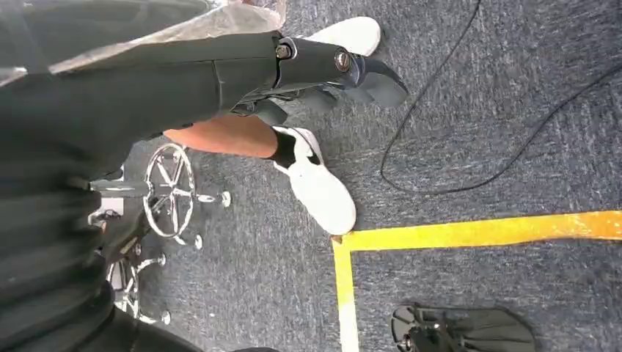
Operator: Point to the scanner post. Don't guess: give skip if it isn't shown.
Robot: skip
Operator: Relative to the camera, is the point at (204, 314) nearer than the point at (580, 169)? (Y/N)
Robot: N
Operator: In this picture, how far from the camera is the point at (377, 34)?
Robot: ~0.656 m
